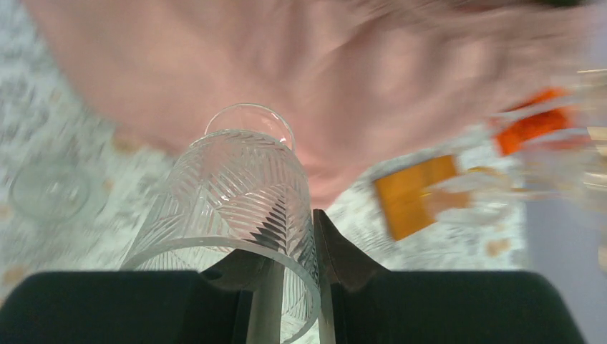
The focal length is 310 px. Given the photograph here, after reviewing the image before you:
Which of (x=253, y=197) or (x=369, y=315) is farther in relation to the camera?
(x=253, y=197)

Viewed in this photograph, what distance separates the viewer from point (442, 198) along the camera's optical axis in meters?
0.62

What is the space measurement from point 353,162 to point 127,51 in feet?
0.99

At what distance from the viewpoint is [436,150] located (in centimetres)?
66.4

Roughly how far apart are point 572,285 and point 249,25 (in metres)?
0.85

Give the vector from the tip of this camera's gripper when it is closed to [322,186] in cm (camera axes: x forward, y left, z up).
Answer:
(36.7, -3.1, 0.0)

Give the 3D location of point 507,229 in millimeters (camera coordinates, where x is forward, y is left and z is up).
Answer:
(711, -472, -127)

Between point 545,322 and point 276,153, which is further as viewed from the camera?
point 276,153

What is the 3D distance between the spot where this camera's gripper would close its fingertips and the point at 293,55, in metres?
0.18

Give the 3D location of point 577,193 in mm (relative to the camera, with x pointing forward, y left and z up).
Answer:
(702, -629, -41)

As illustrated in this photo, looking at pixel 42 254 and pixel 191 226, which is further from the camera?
pixel 42 254

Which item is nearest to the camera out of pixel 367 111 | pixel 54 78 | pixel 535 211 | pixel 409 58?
pixel 409 58

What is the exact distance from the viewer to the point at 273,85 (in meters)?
0.34

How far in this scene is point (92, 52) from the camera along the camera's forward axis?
316 millimetres

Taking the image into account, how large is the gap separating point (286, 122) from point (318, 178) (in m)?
0.14

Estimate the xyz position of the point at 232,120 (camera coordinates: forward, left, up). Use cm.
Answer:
(40.9, 9.6, 7.3)

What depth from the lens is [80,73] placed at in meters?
0.33

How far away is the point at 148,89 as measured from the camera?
1.161 feet

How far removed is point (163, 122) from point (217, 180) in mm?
322

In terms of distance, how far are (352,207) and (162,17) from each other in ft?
1.36

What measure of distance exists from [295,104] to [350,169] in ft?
0.73

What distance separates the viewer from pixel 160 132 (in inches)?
15.64

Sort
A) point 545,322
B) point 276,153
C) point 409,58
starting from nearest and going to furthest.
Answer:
point 545,322 < point 276,153 < point 409,58

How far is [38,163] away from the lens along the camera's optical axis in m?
0.41

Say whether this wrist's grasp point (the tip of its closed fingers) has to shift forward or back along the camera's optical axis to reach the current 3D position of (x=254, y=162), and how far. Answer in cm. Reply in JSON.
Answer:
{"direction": "back", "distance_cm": 2.2}

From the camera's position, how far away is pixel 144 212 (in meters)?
0.44

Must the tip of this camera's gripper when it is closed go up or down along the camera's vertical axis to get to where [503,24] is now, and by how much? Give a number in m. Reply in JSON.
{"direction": "up", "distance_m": 0.113}
